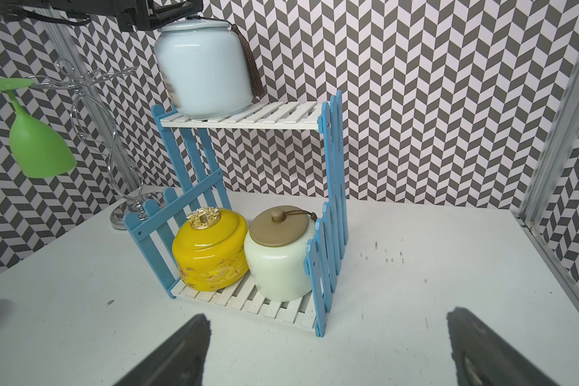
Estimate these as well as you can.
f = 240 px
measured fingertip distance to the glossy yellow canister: 343 millimeters
